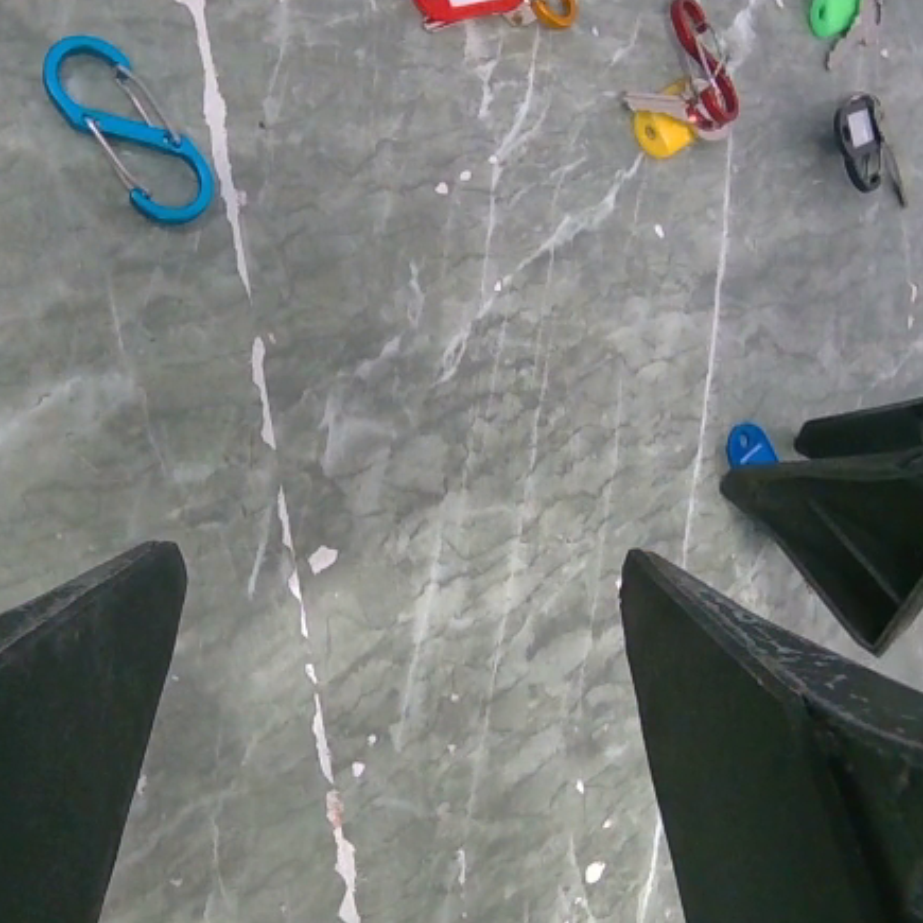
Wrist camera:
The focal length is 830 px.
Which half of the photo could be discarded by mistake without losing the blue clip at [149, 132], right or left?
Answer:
right
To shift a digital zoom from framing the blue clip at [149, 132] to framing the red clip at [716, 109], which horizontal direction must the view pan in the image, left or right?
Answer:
right
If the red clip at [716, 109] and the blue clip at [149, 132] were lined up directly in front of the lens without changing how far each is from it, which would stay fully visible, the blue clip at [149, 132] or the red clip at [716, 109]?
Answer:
the blue clip
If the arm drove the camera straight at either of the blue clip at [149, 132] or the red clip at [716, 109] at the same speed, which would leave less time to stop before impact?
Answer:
the blue clip
